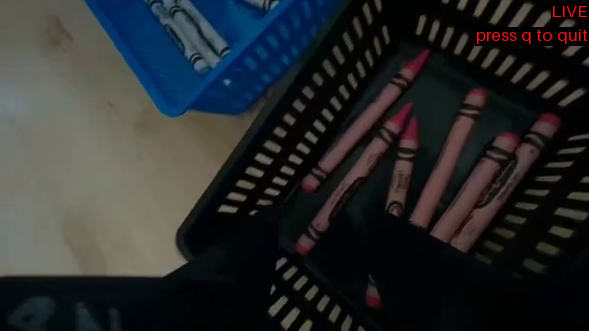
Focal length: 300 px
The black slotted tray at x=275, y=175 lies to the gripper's left.
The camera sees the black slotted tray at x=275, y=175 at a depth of 14.2 centimetres.
